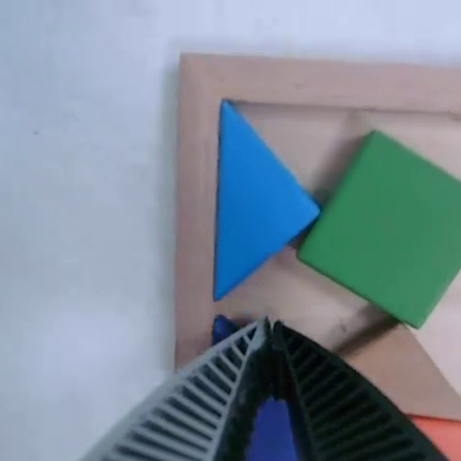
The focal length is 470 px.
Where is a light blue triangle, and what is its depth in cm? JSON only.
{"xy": [250, 201], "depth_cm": 11.4}
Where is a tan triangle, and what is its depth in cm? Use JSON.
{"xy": [413, 379], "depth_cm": 12.2}
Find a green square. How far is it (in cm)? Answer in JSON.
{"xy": [397, 225], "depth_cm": 11.2}
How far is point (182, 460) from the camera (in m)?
0.081
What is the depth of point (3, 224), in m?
0.121
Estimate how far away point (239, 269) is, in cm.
11.7
